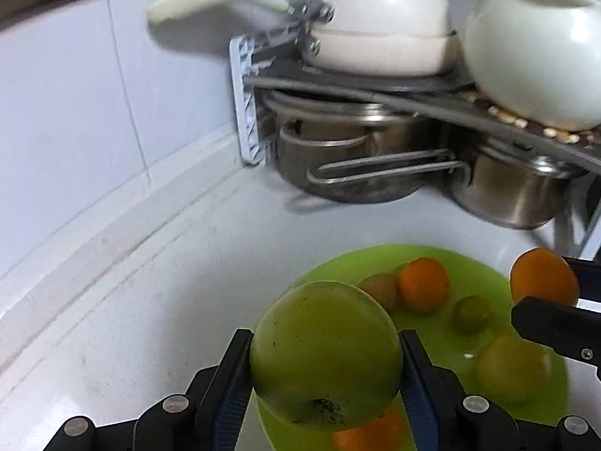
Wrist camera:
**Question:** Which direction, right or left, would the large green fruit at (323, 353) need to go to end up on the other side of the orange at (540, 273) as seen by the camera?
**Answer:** right

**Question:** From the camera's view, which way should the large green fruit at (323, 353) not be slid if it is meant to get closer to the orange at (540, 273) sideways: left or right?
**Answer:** left

